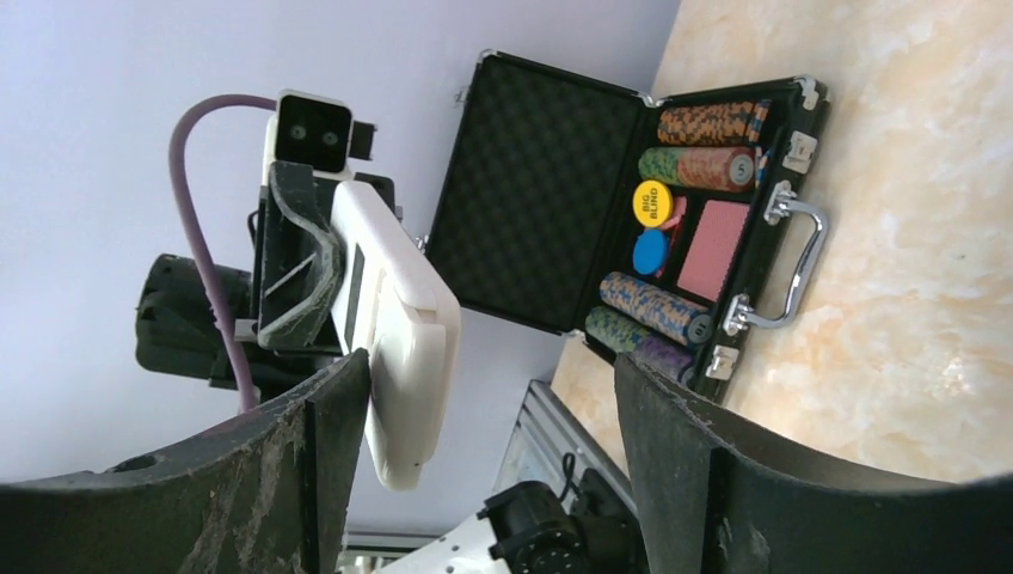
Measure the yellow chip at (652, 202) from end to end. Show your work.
True size ~ 5.1 cm
Edge pixels: (652, 179), (652, 227)
Apparent size = 227 - 179 = 48 px
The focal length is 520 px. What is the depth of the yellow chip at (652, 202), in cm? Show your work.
Depth = focal length * true size / apparent size = 520 * 5.1 / 48 = 55.2 cm
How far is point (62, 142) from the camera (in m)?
0.55
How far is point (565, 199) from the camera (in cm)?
62.6
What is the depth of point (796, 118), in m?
0.41
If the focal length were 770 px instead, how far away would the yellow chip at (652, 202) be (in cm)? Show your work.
Depth = focal length * true size / apparent size = 770 * 5.1 / 48 = 81.8 cm
